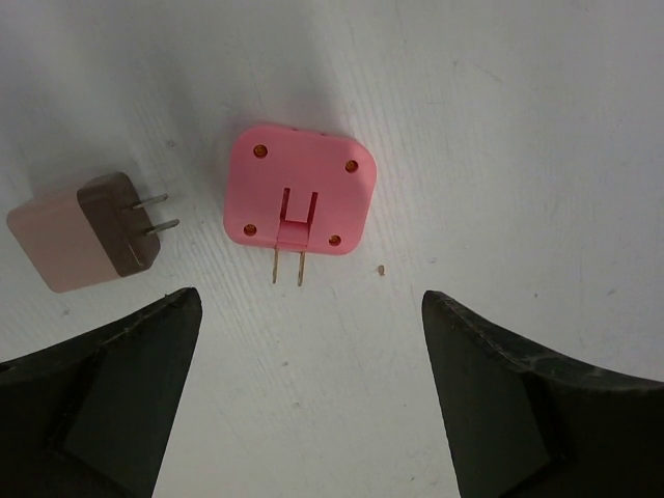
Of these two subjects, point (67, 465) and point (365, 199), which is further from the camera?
point (365, 199)

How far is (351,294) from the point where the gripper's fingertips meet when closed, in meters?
0.081

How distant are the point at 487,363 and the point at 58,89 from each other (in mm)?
186

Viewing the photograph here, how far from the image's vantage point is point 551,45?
0.605 ft

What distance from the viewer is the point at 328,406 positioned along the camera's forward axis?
0.262 meters

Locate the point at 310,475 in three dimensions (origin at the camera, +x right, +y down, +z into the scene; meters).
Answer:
(-0.010, 0.159, 0.289)

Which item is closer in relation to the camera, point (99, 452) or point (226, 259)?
point (99, 452)

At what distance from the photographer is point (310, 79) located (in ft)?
0.578

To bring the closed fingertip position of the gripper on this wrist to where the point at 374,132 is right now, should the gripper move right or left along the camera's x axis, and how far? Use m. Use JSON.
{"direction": "right", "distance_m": 0.029}

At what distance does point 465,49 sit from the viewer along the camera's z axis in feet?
0.590

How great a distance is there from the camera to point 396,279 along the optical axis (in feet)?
0.746

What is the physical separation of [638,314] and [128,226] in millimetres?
310

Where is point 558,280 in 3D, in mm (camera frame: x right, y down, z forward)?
(142, 17, 244)

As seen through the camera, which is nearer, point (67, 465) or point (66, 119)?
point (67, 465)

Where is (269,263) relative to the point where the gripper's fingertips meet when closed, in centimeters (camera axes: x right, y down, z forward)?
(-2.3, -1.1, 6.3)

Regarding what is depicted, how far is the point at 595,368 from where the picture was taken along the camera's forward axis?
7.9 centimetres

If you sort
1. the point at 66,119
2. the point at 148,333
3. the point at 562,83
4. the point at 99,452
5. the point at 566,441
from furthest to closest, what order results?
the point at 562,83
the point at 66,119
the point at 148,333
the point at 99,452
the point at 566,441

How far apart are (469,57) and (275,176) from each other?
103 millimetres

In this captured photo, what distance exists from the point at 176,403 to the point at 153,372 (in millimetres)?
25

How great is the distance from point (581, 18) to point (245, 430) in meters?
0.287

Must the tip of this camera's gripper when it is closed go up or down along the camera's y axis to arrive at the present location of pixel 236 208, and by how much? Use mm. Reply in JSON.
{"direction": "up", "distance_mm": 37}

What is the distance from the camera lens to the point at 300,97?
17.9 cm

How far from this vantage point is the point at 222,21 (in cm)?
16.2

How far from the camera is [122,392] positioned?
95mm

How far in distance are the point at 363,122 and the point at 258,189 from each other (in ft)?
0.189

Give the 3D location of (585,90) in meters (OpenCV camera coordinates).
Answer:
(0.127, -0.079, 0.196)

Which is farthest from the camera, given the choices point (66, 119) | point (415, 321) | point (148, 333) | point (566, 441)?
point (415, 321)
